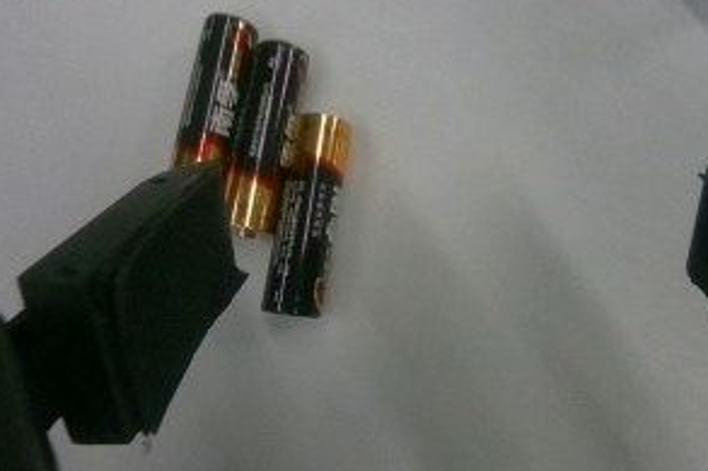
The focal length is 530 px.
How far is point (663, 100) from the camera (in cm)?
14.9
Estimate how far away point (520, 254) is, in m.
0.138
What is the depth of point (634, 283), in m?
0.137
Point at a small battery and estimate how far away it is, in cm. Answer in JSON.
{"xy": [310, 201], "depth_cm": 12.9}
